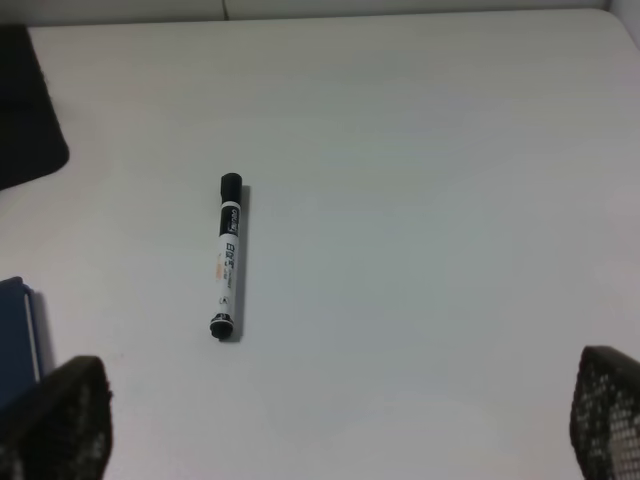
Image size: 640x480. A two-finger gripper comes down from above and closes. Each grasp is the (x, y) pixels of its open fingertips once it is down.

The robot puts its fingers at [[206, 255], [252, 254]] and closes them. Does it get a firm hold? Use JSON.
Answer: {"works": true}

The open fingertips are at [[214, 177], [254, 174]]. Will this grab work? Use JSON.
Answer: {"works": false, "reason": "slips"}

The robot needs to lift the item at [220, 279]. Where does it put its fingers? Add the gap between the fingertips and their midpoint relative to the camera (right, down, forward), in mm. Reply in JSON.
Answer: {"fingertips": [[205, 255], [253, 253]], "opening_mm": 36, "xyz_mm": [-65, 8, 446]}

